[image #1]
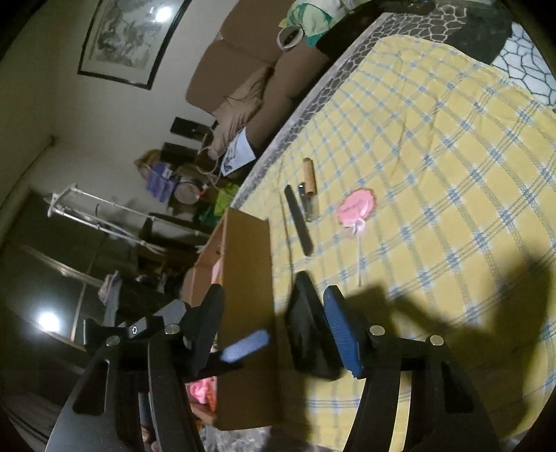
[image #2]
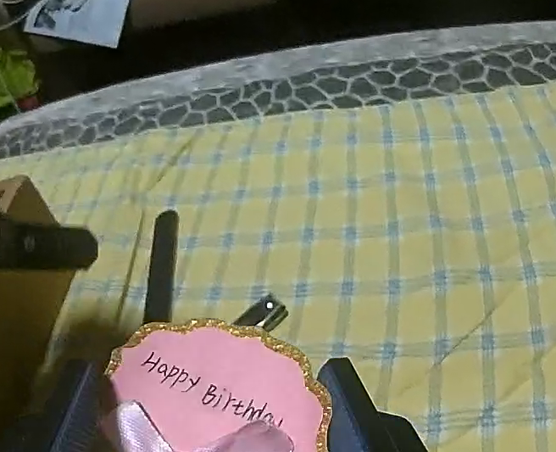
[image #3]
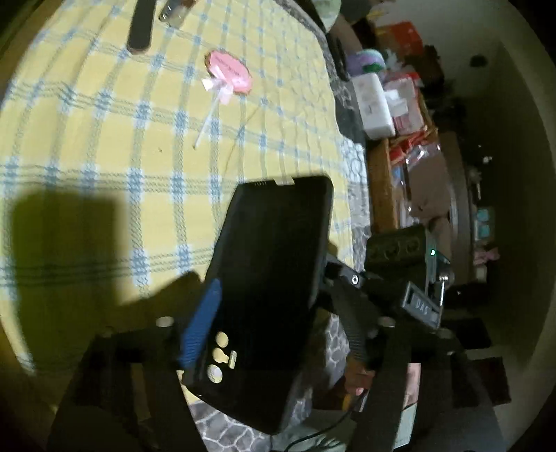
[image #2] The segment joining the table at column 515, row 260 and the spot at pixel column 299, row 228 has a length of 5.8 inches.
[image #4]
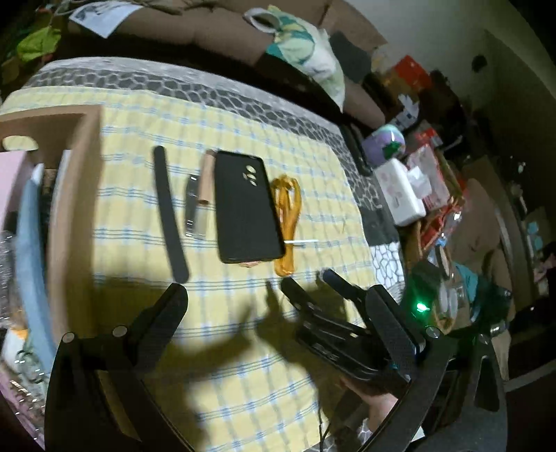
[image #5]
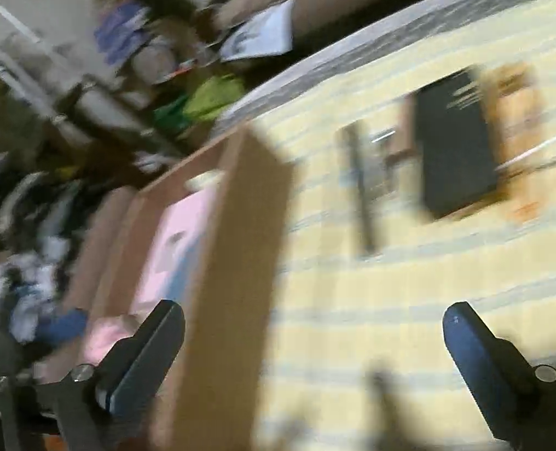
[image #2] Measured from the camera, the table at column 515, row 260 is 11.6 inches away.
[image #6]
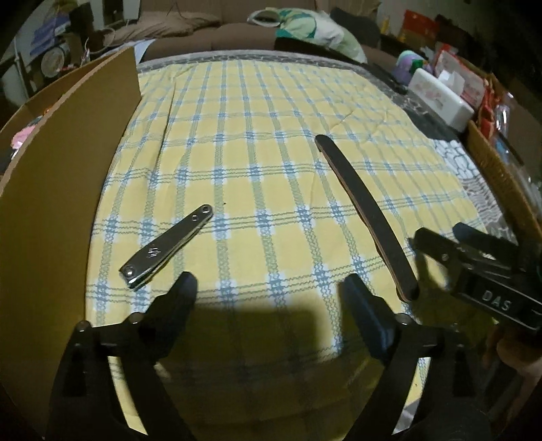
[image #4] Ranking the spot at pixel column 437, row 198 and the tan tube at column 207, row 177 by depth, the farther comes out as the spot at pixel column 437, row 198.
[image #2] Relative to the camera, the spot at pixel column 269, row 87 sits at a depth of 20.0 inches.
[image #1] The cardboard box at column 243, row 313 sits 11.1 inches from the camera.
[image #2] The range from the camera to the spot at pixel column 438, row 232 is 12.8 inches.
